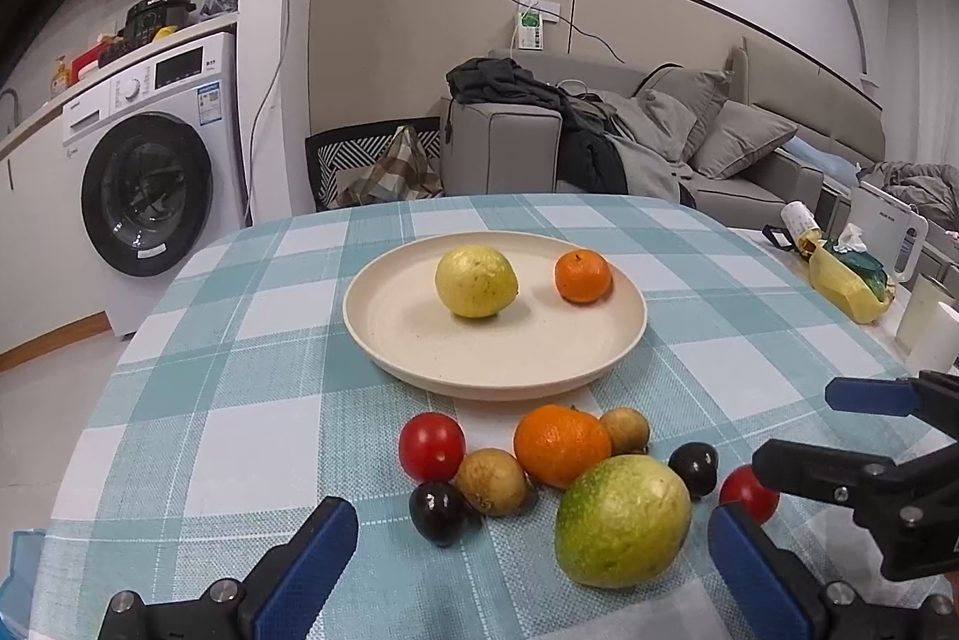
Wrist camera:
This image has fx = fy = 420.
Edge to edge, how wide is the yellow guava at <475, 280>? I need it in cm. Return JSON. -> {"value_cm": 5}
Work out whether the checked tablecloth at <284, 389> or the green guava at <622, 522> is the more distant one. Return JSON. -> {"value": "checked tablecloth"}
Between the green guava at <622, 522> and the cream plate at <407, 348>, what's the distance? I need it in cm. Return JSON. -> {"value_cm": 17}
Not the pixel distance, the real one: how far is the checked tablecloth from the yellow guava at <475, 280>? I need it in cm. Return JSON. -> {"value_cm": 13}
